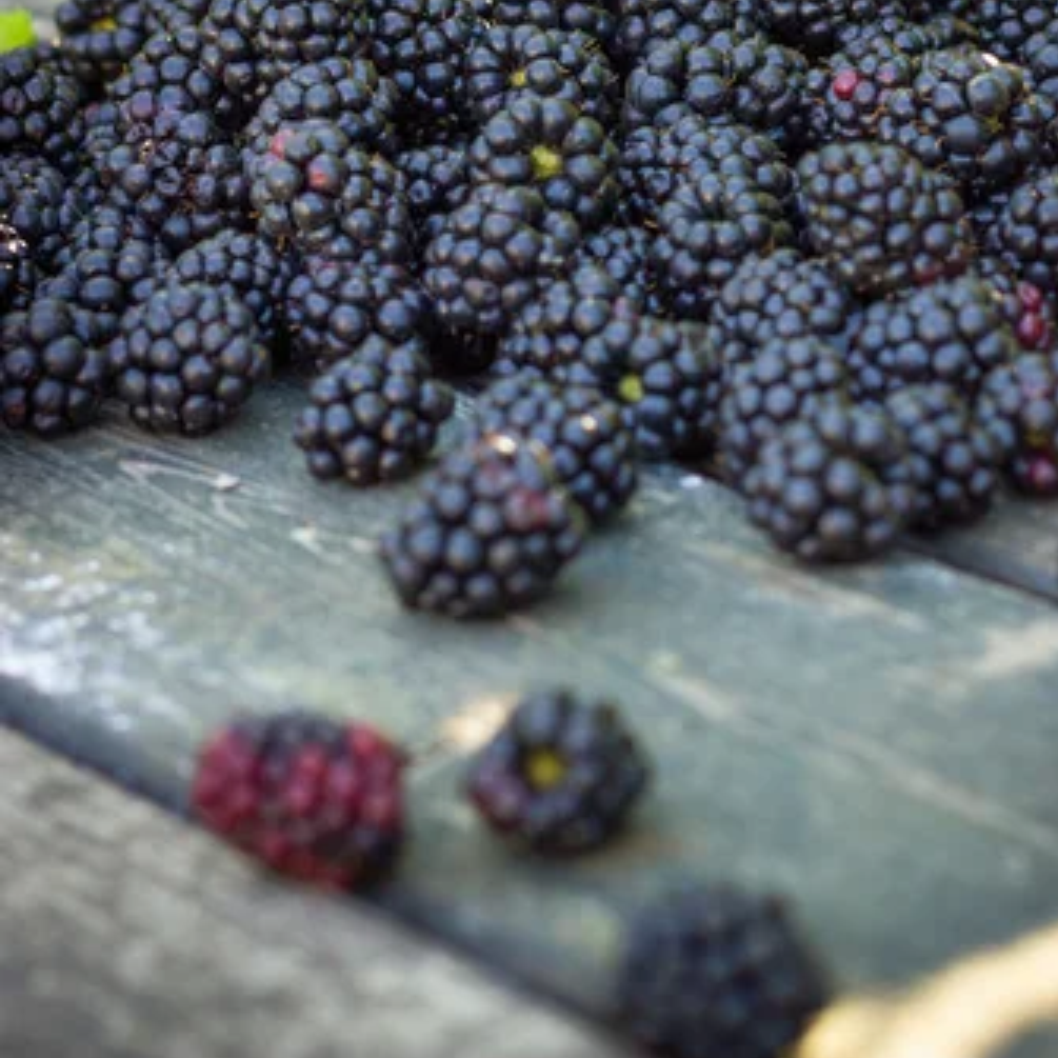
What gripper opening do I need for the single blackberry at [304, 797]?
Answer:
About 0.7 inches.
